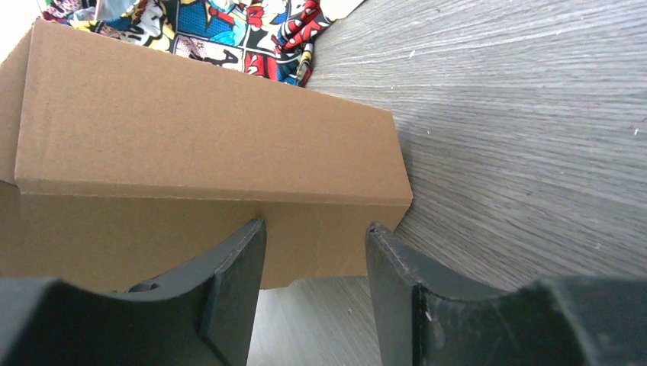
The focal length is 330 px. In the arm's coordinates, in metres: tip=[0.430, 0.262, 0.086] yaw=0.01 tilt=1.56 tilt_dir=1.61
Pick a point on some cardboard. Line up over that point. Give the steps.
Cardboard: at (158, 152)
Going straight down, the gripper lands at: (312, 227)
Offset right in the image ≈ 0.003 m
Offset up in the image ≈ 0.011 m
Image right, in the arm's axes = (cos(yaw), sin(yaw)) = (cos(0.01), sin(0.01)) = (1.000, 0.010)
Image up, in the arm's axes = (-sin(yaw), cos(yaw)) = (-0.010, 1.000)
Move = offset right * image right + offset up * image up = 0.003 * (1.000, 0.010) + 0.011 * (-0.010, 1.000) = (0.003, 0.011) m
Goal = tip + move = (0.430, 0.262) + (0.003, 0.011) = (0.433, 0.273) m
Distance to move = sqrt(0.003^2 + 0.011^2) = 0.011 m
Lined up before the move (within 0.02 m)? 0.011 < 0.02, so yes
